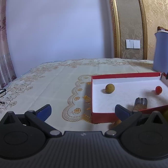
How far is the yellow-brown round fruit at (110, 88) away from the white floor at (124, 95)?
Roughly 5.3 cm.

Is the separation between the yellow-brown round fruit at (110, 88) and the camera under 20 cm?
no

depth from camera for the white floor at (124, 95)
It's roughly 27.9 cm from the lens.

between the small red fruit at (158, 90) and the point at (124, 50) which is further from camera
Farther: the point at (124, 50)

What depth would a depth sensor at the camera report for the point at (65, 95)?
Around 32.1 cm.

